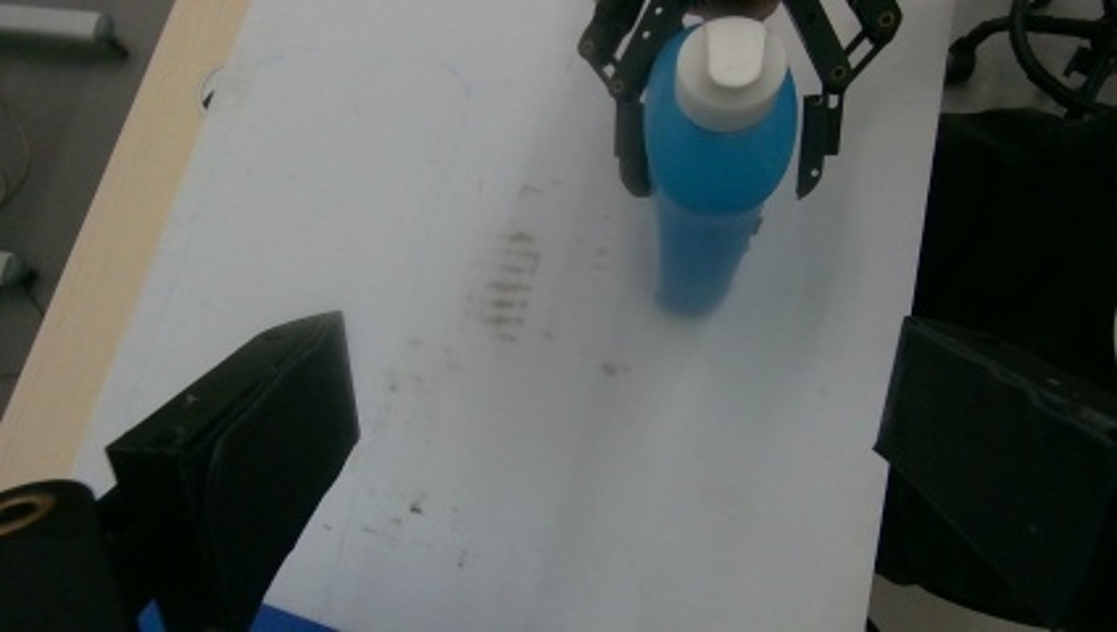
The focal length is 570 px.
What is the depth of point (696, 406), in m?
0.334
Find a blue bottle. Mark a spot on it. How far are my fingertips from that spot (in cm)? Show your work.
Where the fingertips would meet: pixel (607, 354), depth: about 11.4 cm
Blue bottle: pixel (720, 98), depth: about 17.0 cm
Ahead = object depth - fingertip depth = 17.0 - 11.4 = 5.6 cm
Right of the fingertips: about 3.8 cm
Down from the fingertips: about -7.2 cm
Total distance = sqrt(ahead^2 + right^2 + down^2) = sqrt(5.6^2 + 3.8^2 + (-7.2)^2) = 9.9 cm
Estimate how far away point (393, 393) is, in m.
0.362
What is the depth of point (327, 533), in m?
0.348
